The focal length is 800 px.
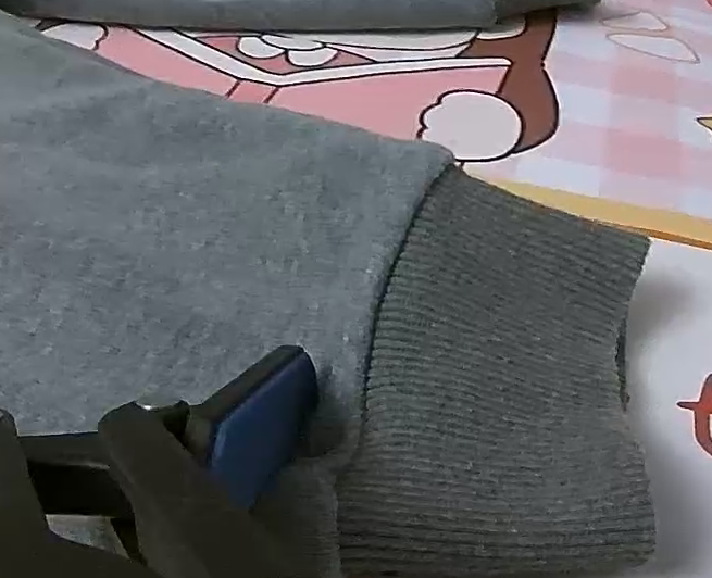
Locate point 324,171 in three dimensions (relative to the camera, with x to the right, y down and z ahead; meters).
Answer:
(-0.008, -0.029, 0.200)

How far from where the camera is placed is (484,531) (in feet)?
0.418

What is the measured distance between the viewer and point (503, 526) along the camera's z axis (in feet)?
0.419

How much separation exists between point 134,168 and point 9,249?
44mm

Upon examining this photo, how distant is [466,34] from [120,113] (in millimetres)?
148

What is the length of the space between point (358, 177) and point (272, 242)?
0.087 ft

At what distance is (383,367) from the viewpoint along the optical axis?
152 mm

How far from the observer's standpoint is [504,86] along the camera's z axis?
0.278m

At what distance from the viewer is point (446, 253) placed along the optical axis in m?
0.172

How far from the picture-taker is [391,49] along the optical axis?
29.4 centimetres

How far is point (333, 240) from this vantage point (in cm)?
18.3

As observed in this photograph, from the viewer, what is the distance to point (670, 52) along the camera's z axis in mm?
310

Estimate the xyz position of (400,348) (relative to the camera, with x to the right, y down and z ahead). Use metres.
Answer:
(0.008, 0.011, 0.156)

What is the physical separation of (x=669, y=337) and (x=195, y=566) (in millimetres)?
152

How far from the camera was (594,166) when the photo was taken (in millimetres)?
243

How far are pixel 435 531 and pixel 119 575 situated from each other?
72 millimetres

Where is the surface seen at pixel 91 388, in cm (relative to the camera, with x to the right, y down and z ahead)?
(-5.1, 2.0, 14.9)
